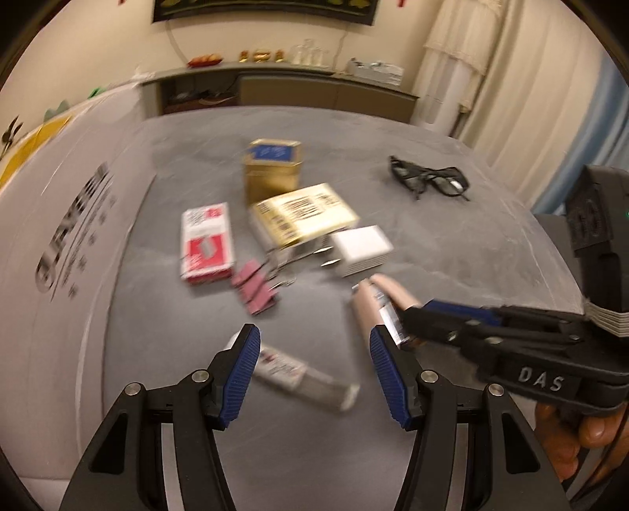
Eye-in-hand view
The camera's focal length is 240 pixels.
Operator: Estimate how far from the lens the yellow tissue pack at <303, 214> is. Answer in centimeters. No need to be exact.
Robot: 18 centimeters
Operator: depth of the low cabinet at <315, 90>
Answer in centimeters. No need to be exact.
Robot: 113 centimeters
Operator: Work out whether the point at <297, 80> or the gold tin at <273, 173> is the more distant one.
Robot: The point at <297, 80>
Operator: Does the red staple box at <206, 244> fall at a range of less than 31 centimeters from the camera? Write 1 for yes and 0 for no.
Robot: 1
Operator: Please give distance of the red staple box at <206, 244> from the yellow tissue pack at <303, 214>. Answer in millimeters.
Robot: 76 millimeters
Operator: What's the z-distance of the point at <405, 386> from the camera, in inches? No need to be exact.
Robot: 3 inches
